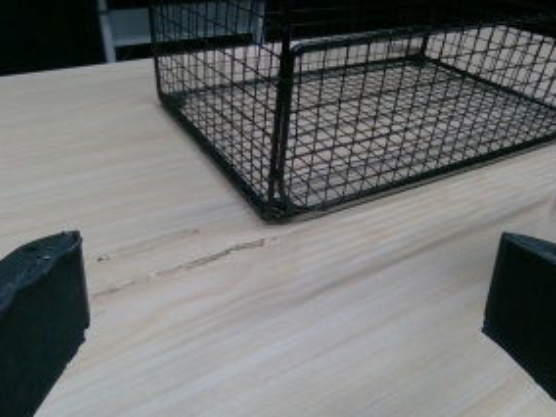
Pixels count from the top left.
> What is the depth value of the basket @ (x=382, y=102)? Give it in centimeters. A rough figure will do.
~41 centimeters
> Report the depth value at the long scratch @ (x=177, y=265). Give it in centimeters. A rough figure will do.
~22 centimeters
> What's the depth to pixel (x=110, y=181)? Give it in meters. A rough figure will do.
~0.28 meters
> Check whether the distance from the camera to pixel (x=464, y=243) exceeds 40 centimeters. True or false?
false
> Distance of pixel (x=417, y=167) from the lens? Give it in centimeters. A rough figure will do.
~32 centimeters
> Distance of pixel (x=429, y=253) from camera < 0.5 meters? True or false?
true
